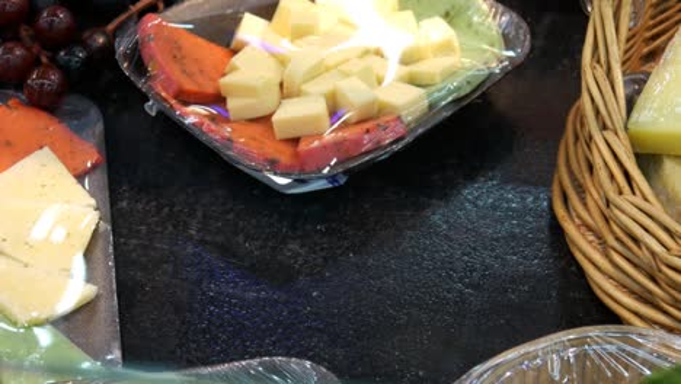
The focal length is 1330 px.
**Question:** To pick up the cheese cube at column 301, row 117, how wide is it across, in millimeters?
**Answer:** My estimate is 16 millimeters.

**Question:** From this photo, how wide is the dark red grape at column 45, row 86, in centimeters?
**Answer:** About 1.8 centimeters, judging by the image.

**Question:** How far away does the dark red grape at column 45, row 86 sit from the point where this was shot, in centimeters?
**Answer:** Around 57.5 centimeters.

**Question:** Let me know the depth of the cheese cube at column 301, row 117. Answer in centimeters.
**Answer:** The camera is 54.9 centimeters from the cheese cube at column 301, row 117.

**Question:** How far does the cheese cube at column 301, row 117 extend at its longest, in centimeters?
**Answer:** I'd guess 2.4 centimeters.

